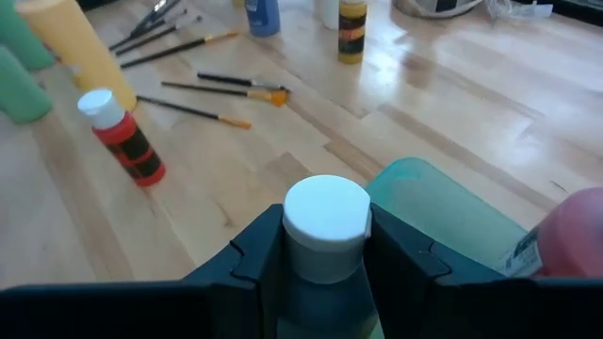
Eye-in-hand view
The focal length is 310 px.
Considering only width, is the white cap at (x=99, y=106) too wide to pass between fingers opened to 1.4 cm?
1: No 2: Yes
Answer: 2
With the camera as the reference point, is the white cap at (x=99, y=106) farther or closer than the yellow bottle at (x=349, y=20)?
1: closer 2: farther
Answer: 1
would the blue-grey bottle at (x=262, y=15) travel farther from the camera or closer to it on its way to the red bottle at (x=116, y=130)?
1: closer 2: farther
Answer: 1
Against the yellow bottle at (x=349, y=20), is the white cap at (x=99, y=106) positioned right or left in this shot?
1: left 2: right
Answer: 1
With the gripper camera view in mind, would the red bottle at (x=116, y=130) be narrower than 1 cm?
1: Yes 2: No
Answer: 2
To get to the white cap at (x=99, y=106) in this view, which way must the blue-grey bottle at (x=262, y=15) slide, left or right?
1: right 2: left
Answer: 2
Is it left or right that the red bottle at (x=116, y=130) needs to move in order to be horizontally centred in the image?
1: right 2: left
Answer: 1
relative to the red bottle at (x=116, y=130), is the blue-grey bottle at (x=262, y=15) down or up in the photo
1: down 2: up
Answer: 2
